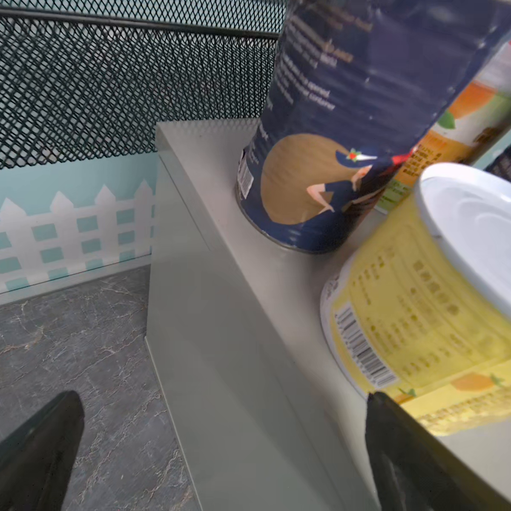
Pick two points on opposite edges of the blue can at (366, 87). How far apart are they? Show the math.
Real size ≈ 6.6 cm
Edges: (286, 21), (423, 135)
Size in pixels = √((423 − 286)² + (135 − 21)²) = 178 px
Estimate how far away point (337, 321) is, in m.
0.119
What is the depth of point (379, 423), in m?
0.086
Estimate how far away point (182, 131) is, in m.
0.195
